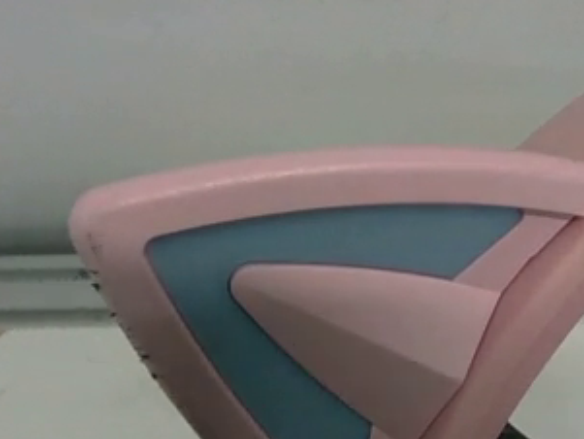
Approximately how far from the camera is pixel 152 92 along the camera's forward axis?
417 mm

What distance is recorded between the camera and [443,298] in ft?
0.244

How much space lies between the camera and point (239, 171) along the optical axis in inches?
2.70

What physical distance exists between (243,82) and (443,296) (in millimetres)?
339

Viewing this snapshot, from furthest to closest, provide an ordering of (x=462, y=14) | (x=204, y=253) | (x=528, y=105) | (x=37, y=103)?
(x=37, y=103) → (x=528, y=105) → (x=462, y=14) → (x=204, y=253)

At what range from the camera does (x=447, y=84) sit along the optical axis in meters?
0.385

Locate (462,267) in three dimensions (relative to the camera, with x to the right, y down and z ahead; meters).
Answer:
(0.017, 0.005, 0.074)

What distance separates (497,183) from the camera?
7.2 cm

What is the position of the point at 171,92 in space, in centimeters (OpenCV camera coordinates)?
(-6.0, -6.5, 41.6)

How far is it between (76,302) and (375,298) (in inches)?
18.30

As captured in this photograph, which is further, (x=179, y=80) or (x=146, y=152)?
(x=146, y=152)

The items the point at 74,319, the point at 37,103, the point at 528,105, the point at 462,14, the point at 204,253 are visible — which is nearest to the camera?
the point at 204,253

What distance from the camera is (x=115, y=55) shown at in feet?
1.299

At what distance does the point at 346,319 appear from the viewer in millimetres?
73

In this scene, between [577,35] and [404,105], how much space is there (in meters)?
0.096

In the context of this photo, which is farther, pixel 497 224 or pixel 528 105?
pixel 528 105

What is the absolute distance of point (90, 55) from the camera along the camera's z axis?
39.8 centimetres

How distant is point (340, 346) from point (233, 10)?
0.308 metres

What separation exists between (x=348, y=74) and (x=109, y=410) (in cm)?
24.2

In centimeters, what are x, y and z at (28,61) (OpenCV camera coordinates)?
(-12.8, -7.7, 40.9)

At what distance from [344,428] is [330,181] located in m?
0.025

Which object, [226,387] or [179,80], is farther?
[179,80]

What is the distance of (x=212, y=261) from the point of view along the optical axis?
7.0cm
